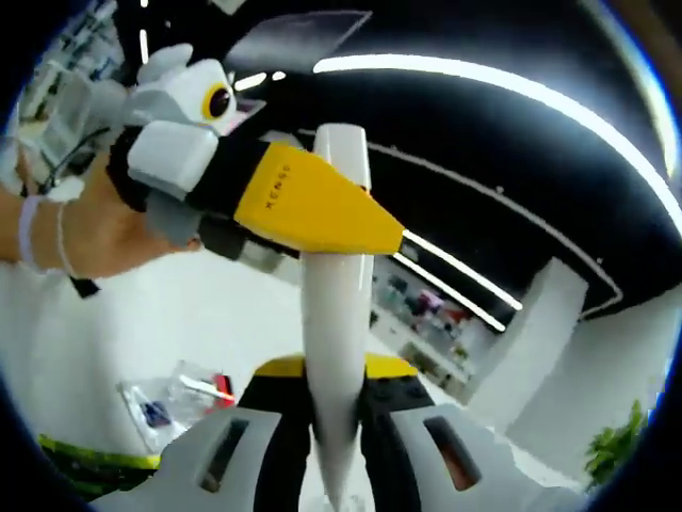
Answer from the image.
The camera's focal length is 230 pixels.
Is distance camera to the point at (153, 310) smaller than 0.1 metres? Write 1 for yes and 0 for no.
0
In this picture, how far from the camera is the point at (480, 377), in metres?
2.031 metres.
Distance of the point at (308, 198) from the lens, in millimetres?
58 millimetres.
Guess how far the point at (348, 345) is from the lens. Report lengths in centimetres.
7.0 centimetres.
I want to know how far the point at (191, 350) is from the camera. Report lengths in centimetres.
19.7 centimetres.
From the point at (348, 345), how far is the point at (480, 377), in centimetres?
296.0 centimetres.
